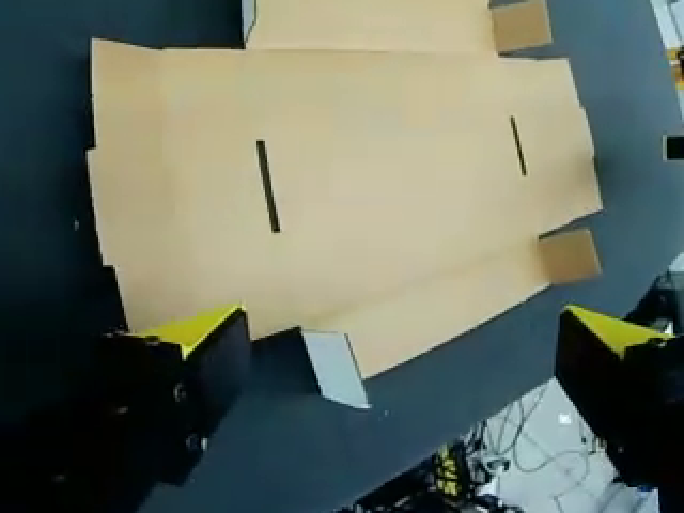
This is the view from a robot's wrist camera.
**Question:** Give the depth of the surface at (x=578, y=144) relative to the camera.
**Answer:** The depth is 13.3 inches.

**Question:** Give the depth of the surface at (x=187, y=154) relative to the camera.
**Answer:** The depth is 7.5 inches.

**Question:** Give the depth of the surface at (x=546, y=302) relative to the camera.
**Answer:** The depth is 12.6 inches.

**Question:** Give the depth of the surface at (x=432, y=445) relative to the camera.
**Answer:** The depth is 10.5 inches.

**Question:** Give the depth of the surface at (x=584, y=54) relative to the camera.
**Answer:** The depth is 14.3 inches.

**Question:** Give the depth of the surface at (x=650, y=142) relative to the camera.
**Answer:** The depth is 17.3 inches.

